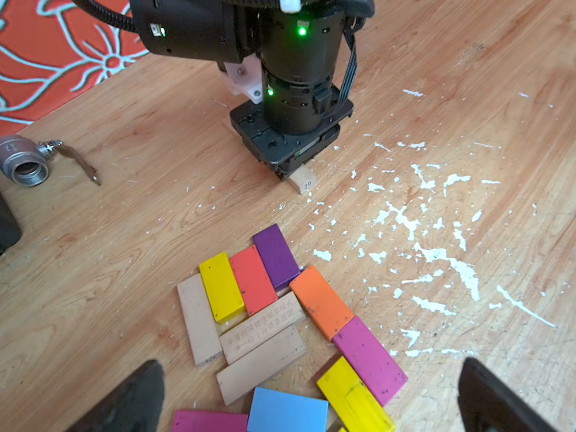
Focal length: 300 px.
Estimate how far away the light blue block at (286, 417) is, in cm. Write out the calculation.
True span ≈ 6.0 cm
Opposite edges: (251, 410), (326, 425)
Span in pixels = sqrt((326 - 251)^2 + (425 - 410)^2) = 76 px
Distance = focal length * true span / span in pixels = 300 * 6.0 / 76 = 23.7 cm
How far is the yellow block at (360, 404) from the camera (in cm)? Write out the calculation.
True span ≈ 2.9 cm
Opposite edges: (341, 419), (373, 395)
Span in pixels = sqrt((373 - 341)^2 + (419 - 395)^2) = 40 px
Distance = focal length * true span / span in pixels = 300 * 2.9 / 40 = 21.8 cm
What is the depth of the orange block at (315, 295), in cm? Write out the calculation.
True span ≈ 5.9 cm
Opposite edges: (299, 275), (342, 328)
Span in pixels = sqrt((342 - 299)^2 + (328 - 275)^2) = 68 px
Distance = focal length * true span / span in pixels = 300 * 5.9 / 68 = 26.0 cm
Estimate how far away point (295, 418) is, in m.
0.228
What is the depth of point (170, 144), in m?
0.407
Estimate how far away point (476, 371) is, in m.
0.084
